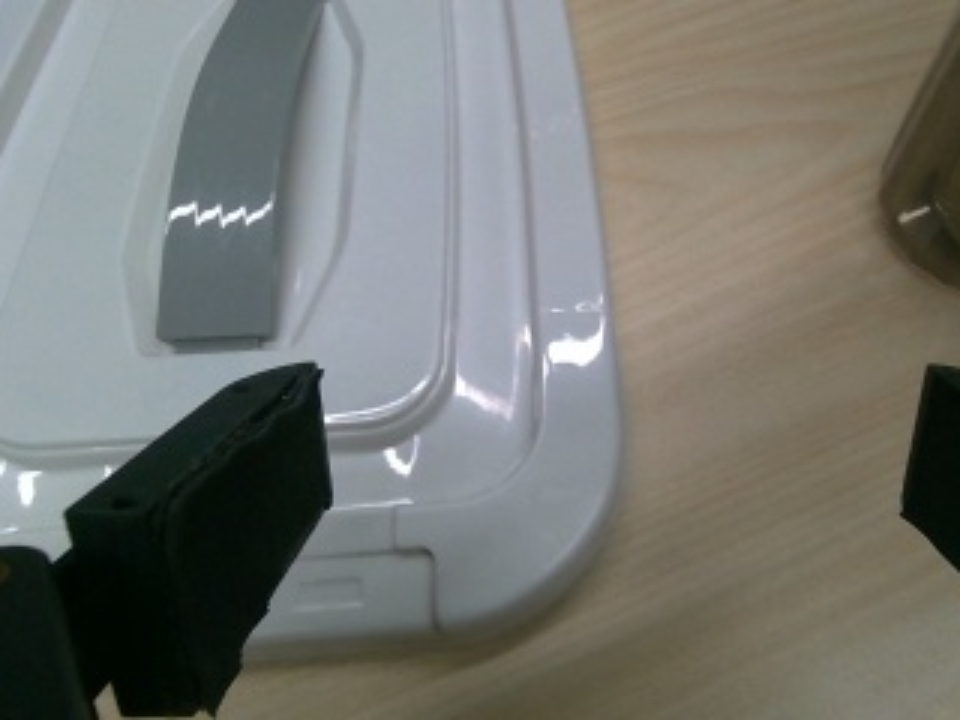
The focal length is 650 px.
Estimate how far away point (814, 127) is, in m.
0.19
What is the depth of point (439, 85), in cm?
18.3
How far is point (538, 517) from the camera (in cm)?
12.6
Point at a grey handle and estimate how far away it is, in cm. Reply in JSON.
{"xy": [220, 262], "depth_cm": 14.3}
